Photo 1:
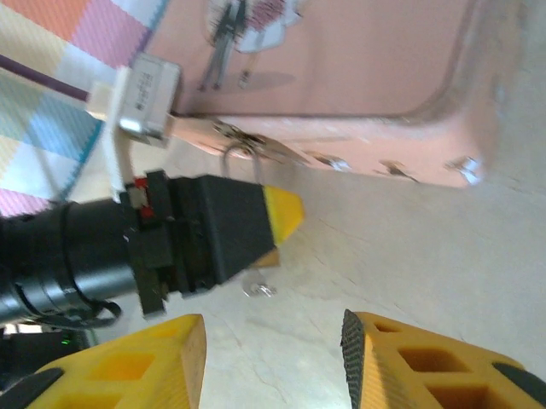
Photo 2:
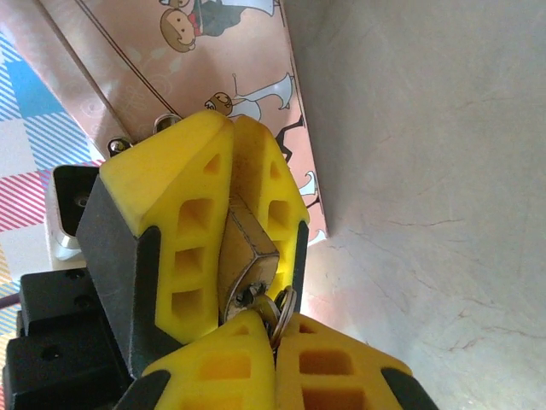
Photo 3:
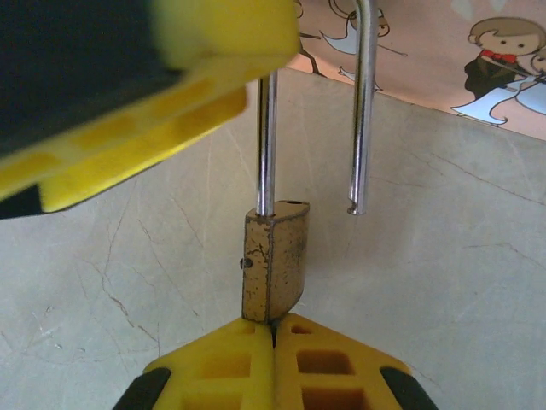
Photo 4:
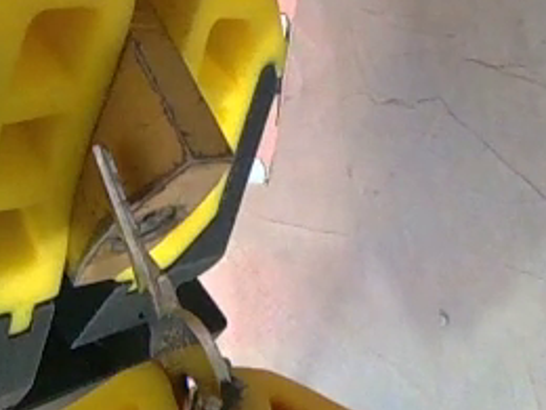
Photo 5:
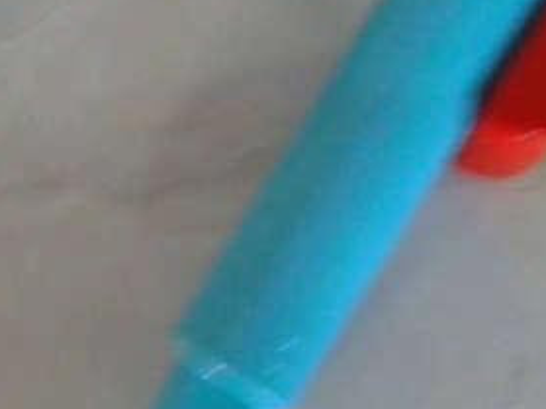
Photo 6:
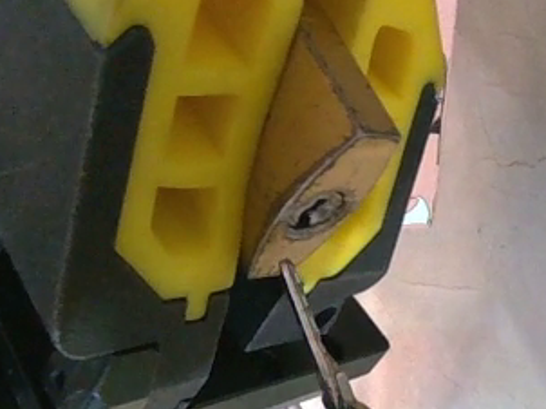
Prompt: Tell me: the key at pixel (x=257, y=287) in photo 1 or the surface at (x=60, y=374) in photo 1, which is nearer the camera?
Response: The surface at (x=60, y=374) in photo 1.

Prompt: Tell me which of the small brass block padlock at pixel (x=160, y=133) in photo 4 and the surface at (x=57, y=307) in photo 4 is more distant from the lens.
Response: The surface at (x=57, y=307) in photo 4.

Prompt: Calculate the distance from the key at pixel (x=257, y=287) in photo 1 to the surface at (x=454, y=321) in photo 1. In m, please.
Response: 0.130 m.

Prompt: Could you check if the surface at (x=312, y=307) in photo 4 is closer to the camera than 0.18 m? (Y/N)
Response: N.

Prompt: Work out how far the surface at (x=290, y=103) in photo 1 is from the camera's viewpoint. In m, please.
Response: 0.157 m.

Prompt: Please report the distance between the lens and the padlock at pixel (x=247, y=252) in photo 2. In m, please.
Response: 0.088 m.

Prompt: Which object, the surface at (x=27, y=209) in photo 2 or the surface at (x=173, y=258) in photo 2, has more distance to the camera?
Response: The surface at (x=27, y=209) in photo 2.

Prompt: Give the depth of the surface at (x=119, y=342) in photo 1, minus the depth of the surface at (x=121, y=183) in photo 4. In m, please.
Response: -0.025 m.

